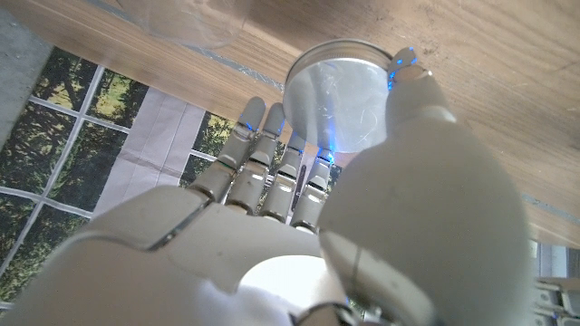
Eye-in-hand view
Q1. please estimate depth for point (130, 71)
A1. 45.9 centimetres.

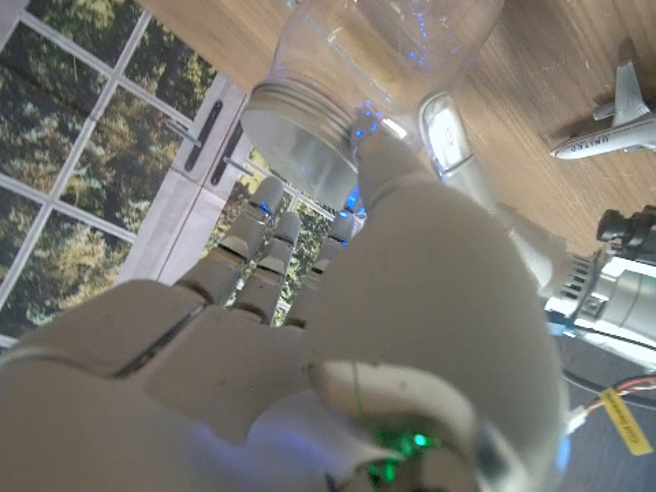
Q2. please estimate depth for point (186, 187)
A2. 51.1 centimetres.

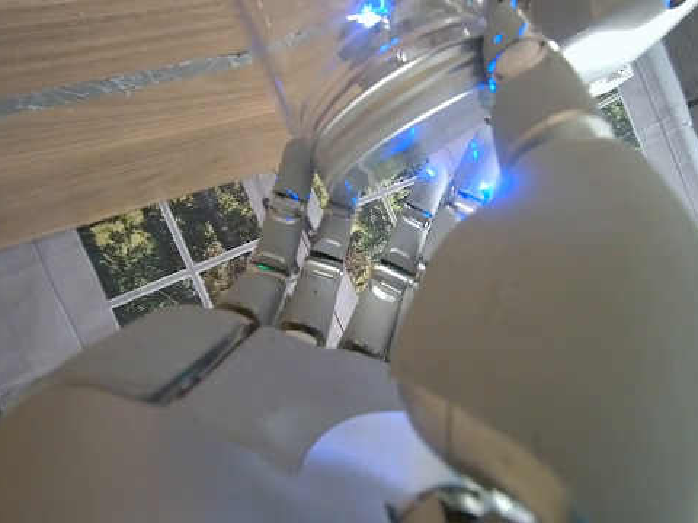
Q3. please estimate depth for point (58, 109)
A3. 30.4 centimetres.

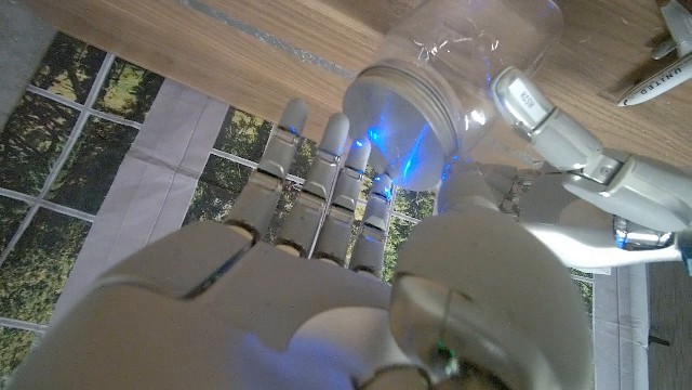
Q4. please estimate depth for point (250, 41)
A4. 35.4 centimetres.

